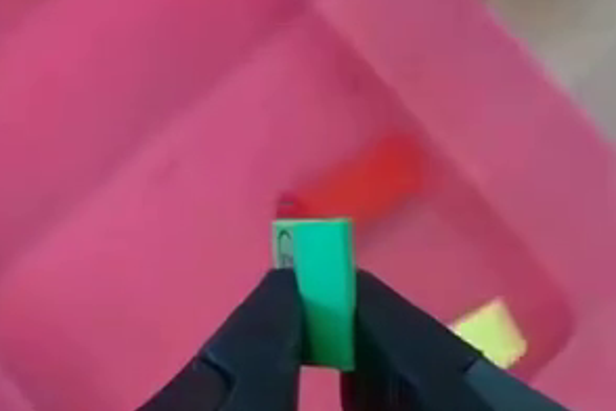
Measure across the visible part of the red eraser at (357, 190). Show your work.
True size ~ 2.2 cm
Endpoints: (340, 164), (376, 218)
Apparent size = sqrt((376 - 340)**2 + (218 - 164)**2) = 65 px
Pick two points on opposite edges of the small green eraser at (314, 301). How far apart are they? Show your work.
True size ~ 2.1 cm
Endpoints: (314, 219), (314, 363)
Apparent size = 363 - 219 = 144 px
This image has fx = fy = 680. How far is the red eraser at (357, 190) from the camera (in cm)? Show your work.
Depth = focal length * true size / apparent size = 680 * 2.2 / 65 = 23.0 cm
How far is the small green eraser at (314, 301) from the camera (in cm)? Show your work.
Depth = focal length * true size / apparent size = 680 * 2.1 / 144 = 9.9 cm
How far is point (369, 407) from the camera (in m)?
0.08
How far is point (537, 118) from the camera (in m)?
0.20
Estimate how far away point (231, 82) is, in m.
0.25
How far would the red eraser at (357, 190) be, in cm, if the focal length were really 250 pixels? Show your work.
Depth = focal length * true size / apparent size = 250 * 2.2 / 65 = 8.5 cm
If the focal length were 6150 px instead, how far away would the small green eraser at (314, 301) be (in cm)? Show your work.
Depth = focal length * true size / apparent size = 6150 * 2.1 / 144 = 89.7 cm
